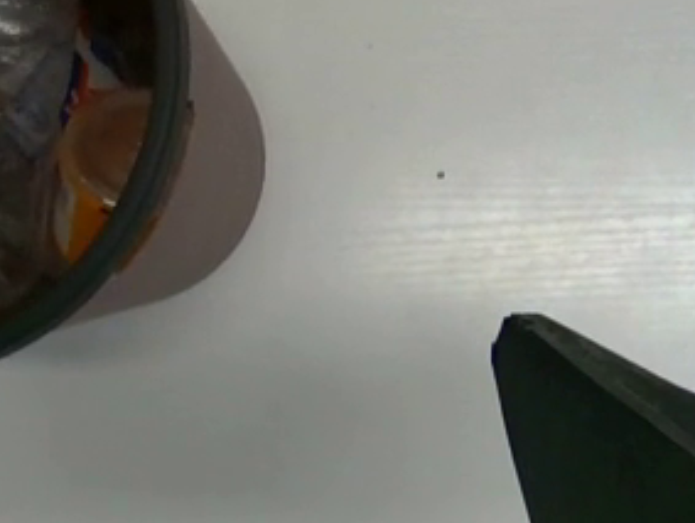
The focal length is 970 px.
Give me the depth of the spot at (519, 65). Give it in m. Just the number.

0.511

How much distance separates the camera from the spot at (588, 315) (m)? Just the number.

0.506

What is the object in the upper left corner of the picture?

It is a round bin with a dark rim, holding what looks like rubbish.

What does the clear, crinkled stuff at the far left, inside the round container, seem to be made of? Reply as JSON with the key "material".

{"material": "plastic"}

So how far away from us is the point at (89, 185) in this picture (m)? Just the number.

0.345

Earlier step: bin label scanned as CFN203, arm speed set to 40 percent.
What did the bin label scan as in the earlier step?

It scanned as CFN203.

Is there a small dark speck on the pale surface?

Yes, there is a small dark speck on the pale surface.

